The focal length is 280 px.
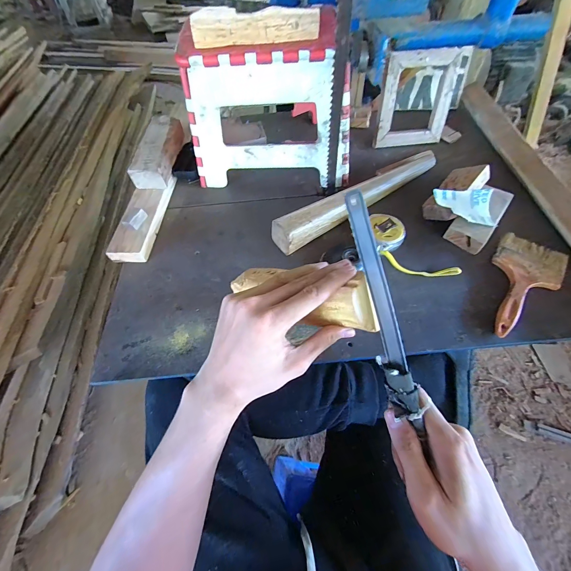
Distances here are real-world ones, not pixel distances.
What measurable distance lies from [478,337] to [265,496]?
1.241 feet

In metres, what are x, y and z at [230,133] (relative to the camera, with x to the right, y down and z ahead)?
(-0.113, -0.311, 0.576)

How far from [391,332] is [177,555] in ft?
0.882

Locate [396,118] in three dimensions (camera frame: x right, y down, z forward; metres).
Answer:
(0.281, -0.423, 0.712)

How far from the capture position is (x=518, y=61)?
1153mm

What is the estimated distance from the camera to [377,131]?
1.942 feet

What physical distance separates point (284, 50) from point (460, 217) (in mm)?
358

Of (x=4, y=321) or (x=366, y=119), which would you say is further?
(x=4, y=321)

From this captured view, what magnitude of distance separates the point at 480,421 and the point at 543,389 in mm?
279

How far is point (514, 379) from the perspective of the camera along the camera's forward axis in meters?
1.052

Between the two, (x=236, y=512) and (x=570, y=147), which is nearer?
(x=236, y=512)

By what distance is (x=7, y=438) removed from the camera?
33.92 inches

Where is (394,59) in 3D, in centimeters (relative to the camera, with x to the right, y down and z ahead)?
(19.7, -40.9, 50.9)

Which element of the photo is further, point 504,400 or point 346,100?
point 504,400

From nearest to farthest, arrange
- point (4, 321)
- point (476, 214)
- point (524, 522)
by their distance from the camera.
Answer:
1. point (476, 214)
2. point (524, 522)
3. point (4, 321)

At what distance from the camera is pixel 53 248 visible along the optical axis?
1.117 meters

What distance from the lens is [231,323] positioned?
0.237m

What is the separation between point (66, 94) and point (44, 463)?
1713 mm

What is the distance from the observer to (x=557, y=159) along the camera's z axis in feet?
5.767

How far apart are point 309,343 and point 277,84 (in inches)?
15.90

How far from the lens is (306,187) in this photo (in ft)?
1.839

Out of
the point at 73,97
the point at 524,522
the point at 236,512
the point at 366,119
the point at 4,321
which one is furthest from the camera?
the point at 73,97

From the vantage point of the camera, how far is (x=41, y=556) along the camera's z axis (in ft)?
2.794
